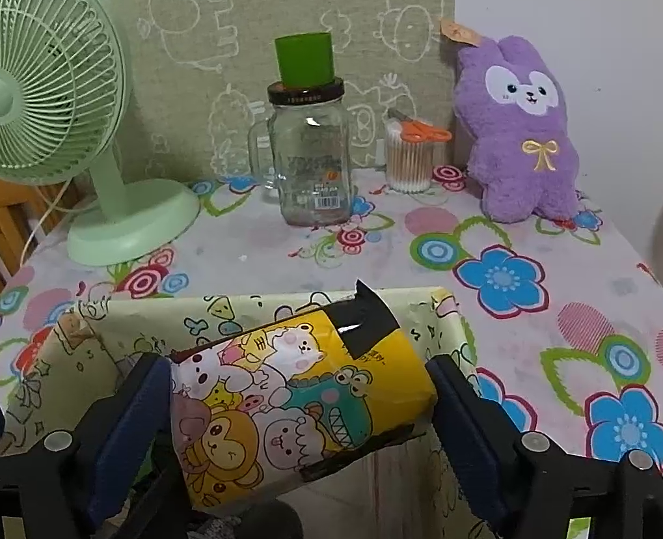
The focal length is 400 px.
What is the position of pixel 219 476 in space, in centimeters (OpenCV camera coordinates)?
(-2.8, 5.4, 9.1)

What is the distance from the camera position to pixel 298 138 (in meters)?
0.342

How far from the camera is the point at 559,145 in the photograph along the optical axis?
0.355 m

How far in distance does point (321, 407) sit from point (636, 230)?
0.735m

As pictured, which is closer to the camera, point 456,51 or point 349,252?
point 349,252

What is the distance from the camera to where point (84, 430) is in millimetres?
71

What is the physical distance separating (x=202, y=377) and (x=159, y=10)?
466 mm

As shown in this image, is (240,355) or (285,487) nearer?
(285,487)

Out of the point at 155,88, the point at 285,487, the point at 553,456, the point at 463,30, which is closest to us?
the point at 553,456

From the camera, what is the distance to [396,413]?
9.7cm

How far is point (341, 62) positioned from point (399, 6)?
0.327 feet

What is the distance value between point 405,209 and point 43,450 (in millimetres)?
391

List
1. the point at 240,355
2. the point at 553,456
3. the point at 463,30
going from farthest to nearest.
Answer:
the point at 463,30 > the point at 240,355 > the point at 553,456

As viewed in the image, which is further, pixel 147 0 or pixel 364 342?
pixel 147 0

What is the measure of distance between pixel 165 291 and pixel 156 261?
0.053 meters

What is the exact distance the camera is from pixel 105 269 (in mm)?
367

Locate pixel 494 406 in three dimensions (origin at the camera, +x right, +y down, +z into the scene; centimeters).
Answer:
(4.0, 3.3, 8.8)

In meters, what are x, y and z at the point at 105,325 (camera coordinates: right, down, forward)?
(-0.115, 0.030, 0.180)

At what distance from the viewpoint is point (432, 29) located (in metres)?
0.402

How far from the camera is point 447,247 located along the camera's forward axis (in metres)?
0.359

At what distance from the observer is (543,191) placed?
36.4 cm

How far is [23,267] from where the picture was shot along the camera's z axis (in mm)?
384

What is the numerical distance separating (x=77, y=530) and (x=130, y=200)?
1.483 feet
